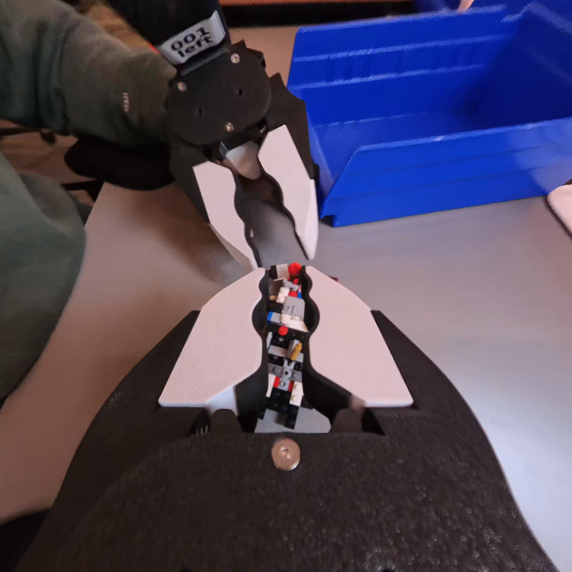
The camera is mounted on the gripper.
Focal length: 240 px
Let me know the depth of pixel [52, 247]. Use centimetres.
~22.3 centimetres
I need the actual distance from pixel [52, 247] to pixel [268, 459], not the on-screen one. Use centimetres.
~28.4 centimetres
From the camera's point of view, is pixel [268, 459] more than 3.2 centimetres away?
yes
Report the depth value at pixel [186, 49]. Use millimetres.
~145 millimetres
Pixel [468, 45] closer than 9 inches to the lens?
no
